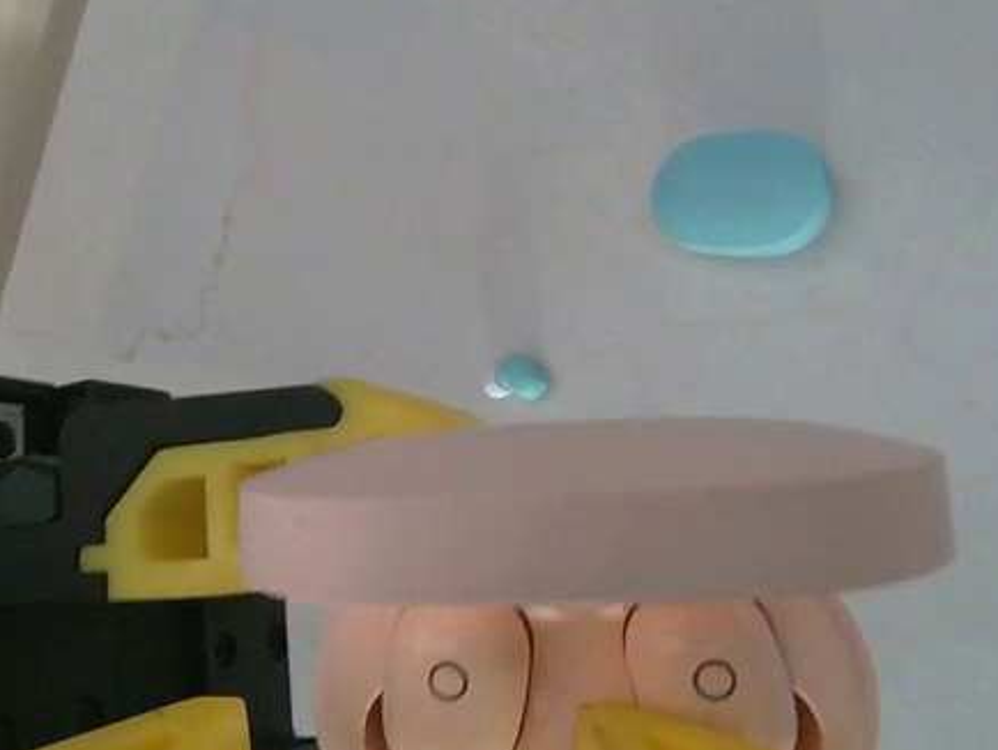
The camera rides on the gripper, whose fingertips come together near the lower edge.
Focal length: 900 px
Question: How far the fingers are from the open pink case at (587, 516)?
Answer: 1.7 inches

